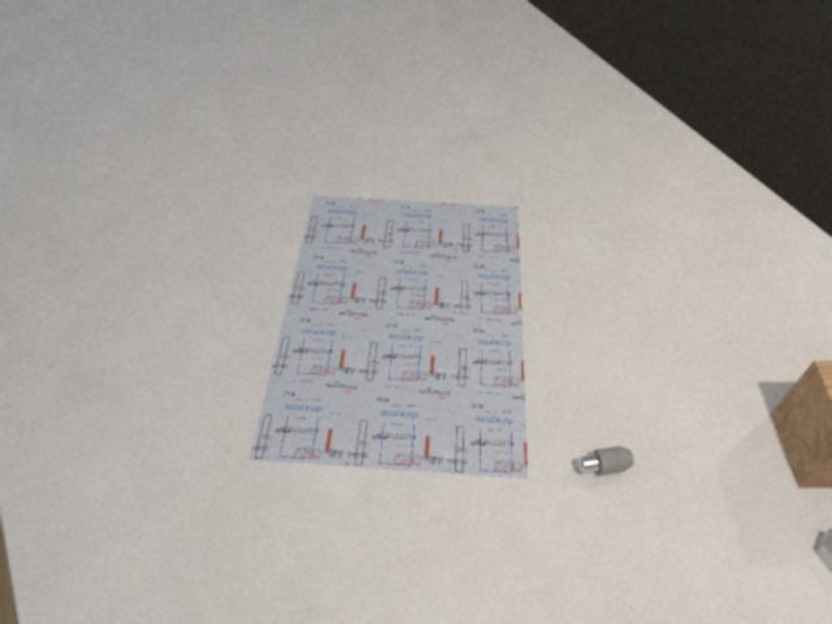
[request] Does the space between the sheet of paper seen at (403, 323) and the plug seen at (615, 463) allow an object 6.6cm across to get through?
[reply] Nope.
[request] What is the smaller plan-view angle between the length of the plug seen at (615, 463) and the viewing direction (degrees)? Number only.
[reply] 80
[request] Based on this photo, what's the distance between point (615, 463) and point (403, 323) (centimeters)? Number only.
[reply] 21.2
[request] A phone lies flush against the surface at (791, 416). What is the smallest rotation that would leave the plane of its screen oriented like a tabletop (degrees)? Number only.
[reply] 90
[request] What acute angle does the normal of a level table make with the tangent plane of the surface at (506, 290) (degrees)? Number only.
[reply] 90
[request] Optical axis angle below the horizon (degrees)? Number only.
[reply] 51
